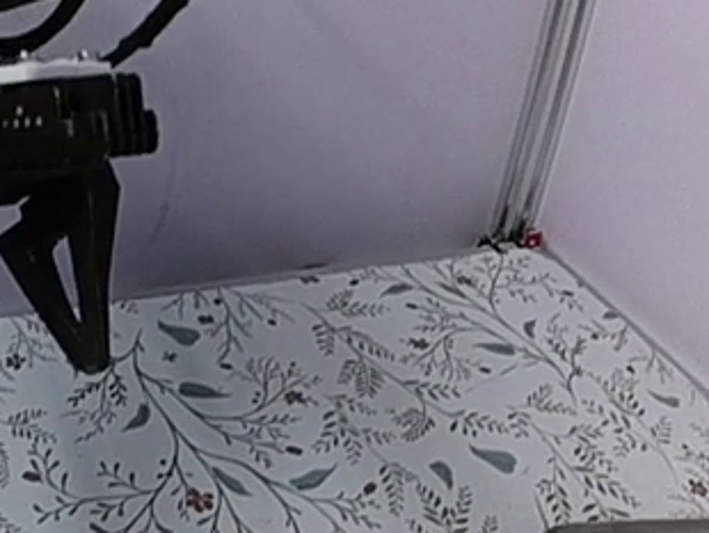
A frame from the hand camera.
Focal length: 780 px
Does the point at (447, 374) appear closer to the camera than the point at (508, 49) in this picture? Reply YES or NO.
YES.

Let me check the distance from the point at (289, 257) to the point at (405, 474). Tell me briefly.
Looks like 0.29 m.

Estimate depth: the point at (282, 165). Tell me briefly.
It's about 0.64 m away.

Measure the point at (540, 419) to the point at (447, 374), straight line. Tell me briefly.
I'd say 0.07 m.

I want to know how far the point at (289, 257) is from the camera. Tell me briefly.
Close to 0.69 m.

